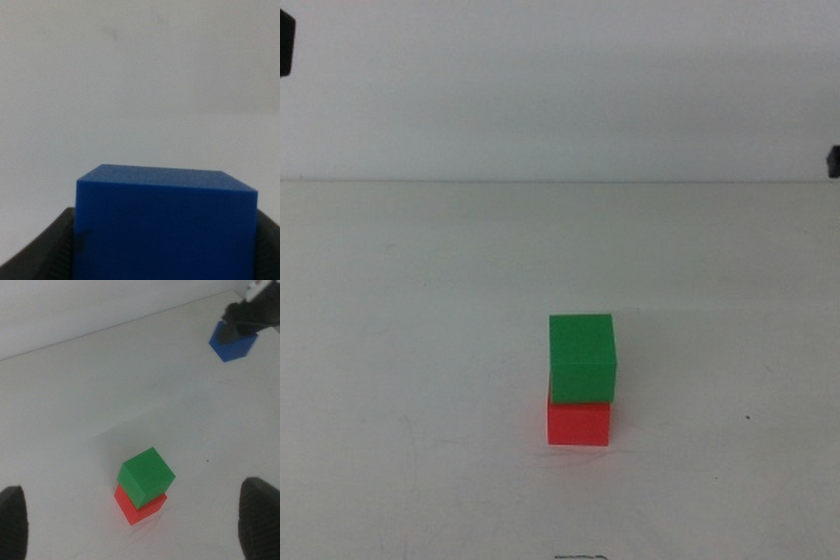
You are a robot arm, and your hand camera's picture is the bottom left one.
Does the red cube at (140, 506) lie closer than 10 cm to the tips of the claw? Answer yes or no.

no

